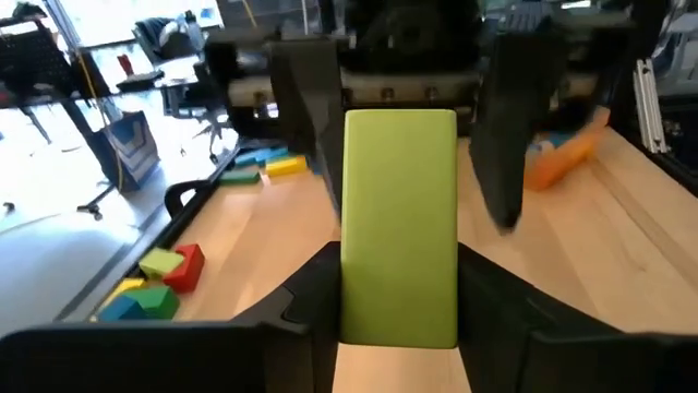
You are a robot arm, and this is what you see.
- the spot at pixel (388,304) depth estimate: 8.6 cm
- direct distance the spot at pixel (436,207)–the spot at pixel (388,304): 2.6 cm
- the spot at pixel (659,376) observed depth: 3.7 cm
